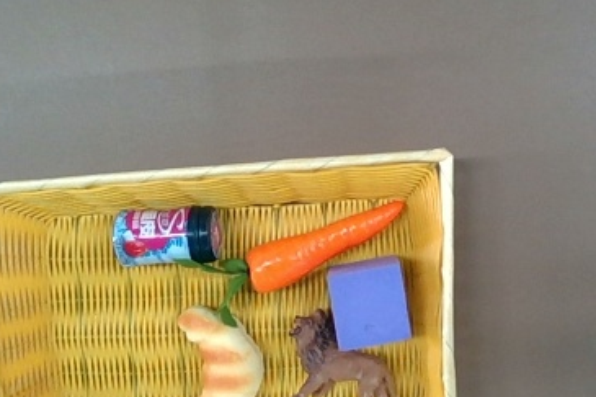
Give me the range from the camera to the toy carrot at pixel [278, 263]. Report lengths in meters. roughly 0.526 m
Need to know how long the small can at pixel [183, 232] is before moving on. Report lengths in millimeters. roughly 85 mm
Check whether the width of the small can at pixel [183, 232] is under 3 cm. no
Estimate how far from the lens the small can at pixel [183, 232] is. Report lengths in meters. roughly 0.509 m
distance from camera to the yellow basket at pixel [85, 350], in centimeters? roughly 56.7 cm
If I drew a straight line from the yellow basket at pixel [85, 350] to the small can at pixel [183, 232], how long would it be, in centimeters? roughly 16.3 cm
